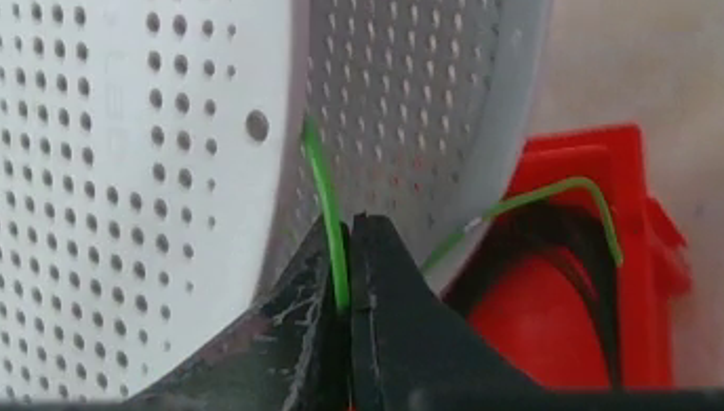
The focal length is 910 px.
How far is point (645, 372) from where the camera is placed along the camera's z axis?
27.2cm

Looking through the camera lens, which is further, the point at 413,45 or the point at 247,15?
the point at 413,45

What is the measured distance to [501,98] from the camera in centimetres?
14.9

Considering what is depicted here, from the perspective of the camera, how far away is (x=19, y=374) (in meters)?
0.145

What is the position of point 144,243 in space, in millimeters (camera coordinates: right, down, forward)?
(-29, 5, 122)

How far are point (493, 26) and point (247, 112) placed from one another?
56mm

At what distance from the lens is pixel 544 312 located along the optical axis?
370mm

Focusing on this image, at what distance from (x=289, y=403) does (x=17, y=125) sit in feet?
0.257

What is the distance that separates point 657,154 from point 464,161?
0.244 meters

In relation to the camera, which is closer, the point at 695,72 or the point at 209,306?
the point at 209,306

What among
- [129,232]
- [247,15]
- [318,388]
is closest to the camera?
[318,388]

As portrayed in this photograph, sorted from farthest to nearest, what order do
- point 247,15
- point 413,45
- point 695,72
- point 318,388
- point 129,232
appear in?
point 695,72, point 413,45, point 129,232, point 247,15, point 318,388

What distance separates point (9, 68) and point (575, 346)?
27.5 cm

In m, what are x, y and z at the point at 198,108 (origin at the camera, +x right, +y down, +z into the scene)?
(-0.020, -0.012, 0.110)

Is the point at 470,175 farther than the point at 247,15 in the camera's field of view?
Yes

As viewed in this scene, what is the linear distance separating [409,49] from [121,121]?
0.049m

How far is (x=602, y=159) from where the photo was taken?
302mm

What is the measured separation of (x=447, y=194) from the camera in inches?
6.02

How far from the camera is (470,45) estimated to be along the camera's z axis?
0.481 feet

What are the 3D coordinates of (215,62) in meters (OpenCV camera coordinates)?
(-0.017, -0.017, 0.107)

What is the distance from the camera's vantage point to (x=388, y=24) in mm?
144

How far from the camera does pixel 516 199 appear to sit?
1.106ft
